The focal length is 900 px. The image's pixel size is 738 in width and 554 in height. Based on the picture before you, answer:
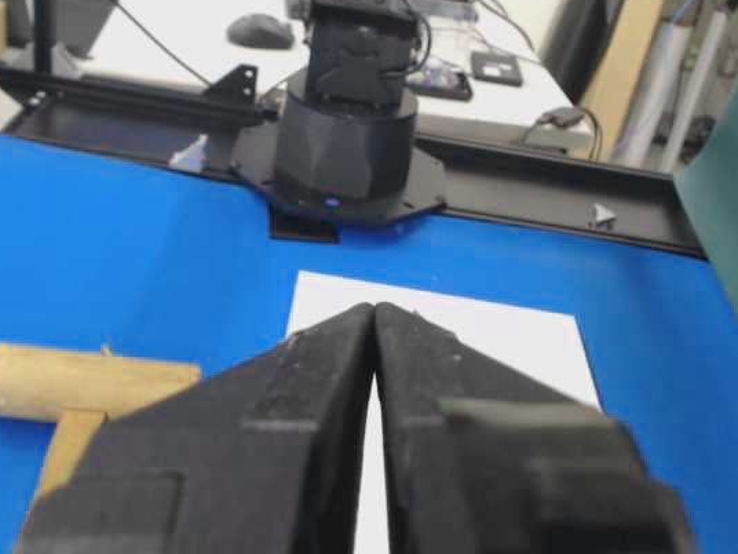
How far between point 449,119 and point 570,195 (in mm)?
328

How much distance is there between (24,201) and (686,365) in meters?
0.522

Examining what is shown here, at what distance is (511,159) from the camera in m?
0.923

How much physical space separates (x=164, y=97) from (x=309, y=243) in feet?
0.962

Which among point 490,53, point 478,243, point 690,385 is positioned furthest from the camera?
point 490,53

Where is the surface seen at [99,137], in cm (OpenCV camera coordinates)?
(-25.3, -13.1, 84.5)

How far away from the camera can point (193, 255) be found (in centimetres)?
68.0

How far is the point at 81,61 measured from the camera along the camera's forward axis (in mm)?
1072

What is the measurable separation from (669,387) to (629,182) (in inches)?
13.88

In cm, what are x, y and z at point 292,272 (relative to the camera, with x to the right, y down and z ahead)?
(-5.8, -0.4, 68.0)

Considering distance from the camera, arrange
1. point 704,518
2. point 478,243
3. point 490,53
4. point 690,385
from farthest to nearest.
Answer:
point 490,53 > point 478,243 > point 690,385 > point 704,518

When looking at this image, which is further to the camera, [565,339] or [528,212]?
[528,212]

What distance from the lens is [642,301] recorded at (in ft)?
2.365

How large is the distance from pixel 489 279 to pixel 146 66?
0.580m

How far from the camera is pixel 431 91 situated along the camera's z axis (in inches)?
48.25

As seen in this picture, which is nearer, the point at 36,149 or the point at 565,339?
the point at 565,339

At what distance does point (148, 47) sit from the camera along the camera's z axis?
44.94 inches

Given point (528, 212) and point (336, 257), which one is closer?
point (336, 257)

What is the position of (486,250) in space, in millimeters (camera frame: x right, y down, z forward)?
(100, -23, 756)

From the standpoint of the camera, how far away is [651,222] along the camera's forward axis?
2.836ft

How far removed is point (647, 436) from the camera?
0.573 metres

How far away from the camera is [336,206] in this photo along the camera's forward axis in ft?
2.430

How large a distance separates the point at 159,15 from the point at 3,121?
0.401 m
